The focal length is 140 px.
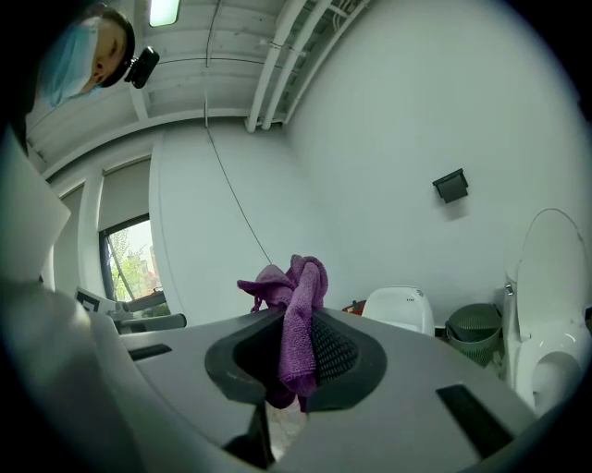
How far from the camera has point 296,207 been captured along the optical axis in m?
1.379

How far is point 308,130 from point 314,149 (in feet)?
0.800

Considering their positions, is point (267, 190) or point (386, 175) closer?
point (386, 175)

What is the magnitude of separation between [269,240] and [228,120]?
1.599 metres

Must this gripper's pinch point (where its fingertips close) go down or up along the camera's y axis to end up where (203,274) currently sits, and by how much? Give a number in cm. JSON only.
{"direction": "down", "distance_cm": 22.8}

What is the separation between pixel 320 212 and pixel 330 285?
77.9cm

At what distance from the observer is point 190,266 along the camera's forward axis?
0.855 meters

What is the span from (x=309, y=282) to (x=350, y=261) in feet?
4.447

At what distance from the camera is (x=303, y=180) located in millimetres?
1523

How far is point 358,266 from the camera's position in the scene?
1.270 metres

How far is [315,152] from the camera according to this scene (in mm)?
1314

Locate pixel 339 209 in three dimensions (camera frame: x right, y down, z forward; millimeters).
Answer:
(394, -258, 1291)

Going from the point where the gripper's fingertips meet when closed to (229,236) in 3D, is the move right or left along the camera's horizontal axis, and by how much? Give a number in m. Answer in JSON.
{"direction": "left", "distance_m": 0.529}

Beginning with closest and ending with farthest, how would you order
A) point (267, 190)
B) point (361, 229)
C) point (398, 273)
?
1. point (398, 273)
2. point (361, 229)
3. point (267, 190)

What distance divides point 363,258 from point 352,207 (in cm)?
47.2

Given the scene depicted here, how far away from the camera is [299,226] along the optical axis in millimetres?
1331

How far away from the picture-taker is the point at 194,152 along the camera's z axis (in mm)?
1065

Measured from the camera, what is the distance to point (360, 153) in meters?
0.939

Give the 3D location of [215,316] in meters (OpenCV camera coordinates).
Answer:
(-0.587, 0.578, 0.839)

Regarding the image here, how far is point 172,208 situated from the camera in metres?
0.886

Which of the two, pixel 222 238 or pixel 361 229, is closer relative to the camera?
pixel 222 238

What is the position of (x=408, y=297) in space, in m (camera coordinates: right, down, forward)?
(0.608, 0.340, 0.612)

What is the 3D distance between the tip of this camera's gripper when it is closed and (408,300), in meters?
0.850

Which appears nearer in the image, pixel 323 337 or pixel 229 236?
pixel 323 337

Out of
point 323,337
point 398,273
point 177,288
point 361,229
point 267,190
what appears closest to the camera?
point 323,337

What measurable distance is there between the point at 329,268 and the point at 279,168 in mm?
1181

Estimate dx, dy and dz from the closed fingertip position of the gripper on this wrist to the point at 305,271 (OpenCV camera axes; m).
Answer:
(0.014, -0.023, 0.011)
